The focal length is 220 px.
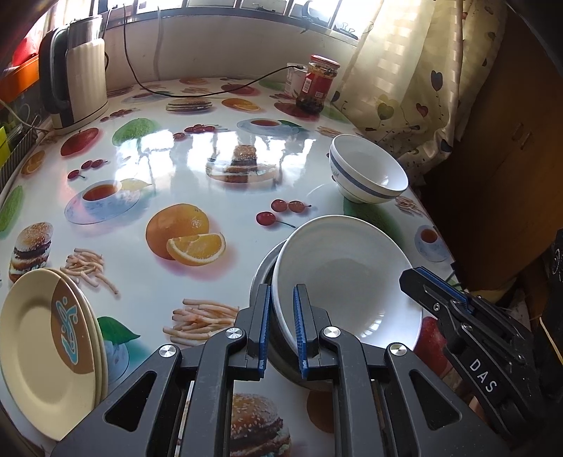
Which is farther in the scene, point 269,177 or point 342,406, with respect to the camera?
point 269,177

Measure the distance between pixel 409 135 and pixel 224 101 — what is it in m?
0.534

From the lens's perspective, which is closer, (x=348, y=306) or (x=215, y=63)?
(x=348, y=306)

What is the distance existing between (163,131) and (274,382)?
35.8 cm

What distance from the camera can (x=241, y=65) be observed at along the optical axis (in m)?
0.465

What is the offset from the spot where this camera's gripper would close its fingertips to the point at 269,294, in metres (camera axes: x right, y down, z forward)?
(-0.005, -0.004, -0.021)

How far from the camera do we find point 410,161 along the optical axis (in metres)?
0.526

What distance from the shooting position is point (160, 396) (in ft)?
0.140

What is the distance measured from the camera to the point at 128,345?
123 millimetres

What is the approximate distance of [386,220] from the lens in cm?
27.7

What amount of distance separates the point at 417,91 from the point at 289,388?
0.790 m

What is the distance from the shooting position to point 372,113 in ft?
1.636

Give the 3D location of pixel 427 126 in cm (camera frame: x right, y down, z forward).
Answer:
(47.2, -35.0, 50.7)

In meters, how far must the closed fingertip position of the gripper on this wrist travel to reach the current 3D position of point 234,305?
0.058

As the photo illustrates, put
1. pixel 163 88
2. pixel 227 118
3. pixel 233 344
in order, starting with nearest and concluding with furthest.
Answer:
pixel 233 344
pixel 227 118
pixel 163 88

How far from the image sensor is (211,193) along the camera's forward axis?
228 mm

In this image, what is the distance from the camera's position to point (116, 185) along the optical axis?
0.200 m

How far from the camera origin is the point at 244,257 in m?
0.196

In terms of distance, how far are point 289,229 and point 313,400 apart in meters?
0.168

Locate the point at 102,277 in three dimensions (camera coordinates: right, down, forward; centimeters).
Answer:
(-16.1, 3.8, 14.4)

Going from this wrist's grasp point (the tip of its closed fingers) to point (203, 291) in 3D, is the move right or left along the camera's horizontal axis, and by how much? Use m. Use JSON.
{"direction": "left", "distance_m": 0.063}

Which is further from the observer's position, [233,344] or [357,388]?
[233,344]

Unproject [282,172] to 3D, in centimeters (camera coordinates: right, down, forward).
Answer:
(0.4, -8.3, 27.7)

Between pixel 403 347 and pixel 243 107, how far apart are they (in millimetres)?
451

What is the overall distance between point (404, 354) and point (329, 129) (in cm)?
43.6

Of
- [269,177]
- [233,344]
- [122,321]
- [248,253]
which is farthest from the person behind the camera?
[269,177]

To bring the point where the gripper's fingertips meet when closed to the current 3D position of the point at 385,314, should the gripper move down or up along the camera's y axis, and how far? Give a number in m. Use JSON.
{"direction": "down", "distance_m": 0.026}
